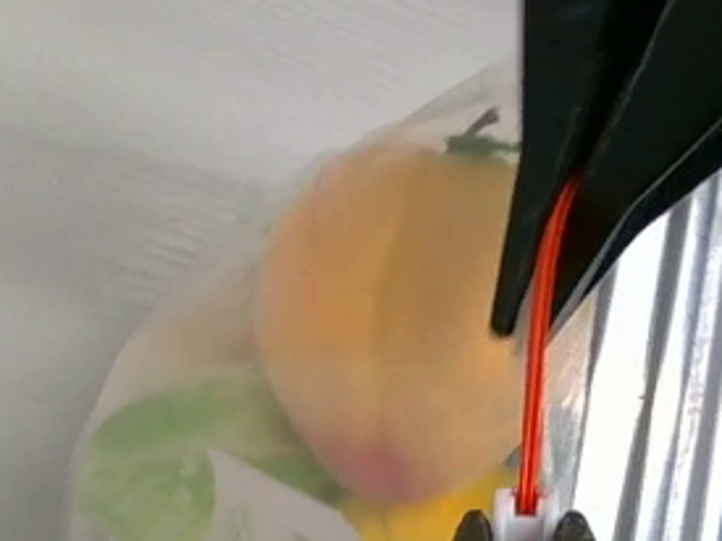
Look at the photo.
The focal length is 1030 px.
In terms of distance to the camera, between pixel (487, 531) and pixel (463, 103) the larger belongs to pixel (463, 103).
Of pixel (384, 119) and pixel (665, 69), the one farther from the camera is pixel (384, 119).
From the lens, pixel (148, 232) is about 38.1 centimeters away.
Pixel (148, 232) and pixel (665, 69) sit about 28.0 centimeters from each other.
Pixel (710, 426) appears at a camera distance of 41.6 centimeters.
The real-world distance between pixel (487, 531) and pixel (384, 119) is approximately 29.9 centimeters.
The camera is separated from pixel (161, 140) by 39.2 centimeters.
